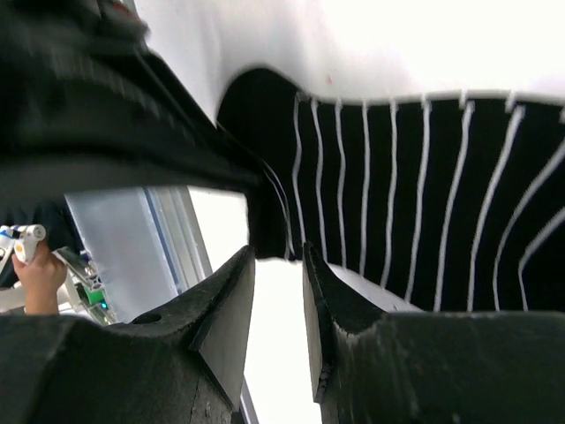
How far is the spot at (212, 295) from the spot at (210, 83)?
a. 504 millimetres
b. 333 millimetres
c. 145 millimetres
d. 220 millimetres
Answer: c
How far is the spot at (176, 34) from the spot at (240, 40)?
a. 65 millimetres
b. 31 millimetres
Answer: a
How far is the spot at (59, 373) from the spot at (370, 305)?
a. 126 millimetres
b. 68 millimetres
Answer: b
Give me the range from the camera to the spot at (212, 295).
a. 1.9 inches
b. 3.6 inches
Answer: b
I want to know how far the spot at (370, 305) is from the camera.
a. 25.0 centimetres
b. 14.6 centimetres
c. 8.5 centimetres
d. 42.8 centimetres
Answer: c
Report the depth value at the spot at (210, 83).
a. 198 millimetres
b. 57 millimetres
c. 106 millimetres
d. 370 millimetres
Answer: a
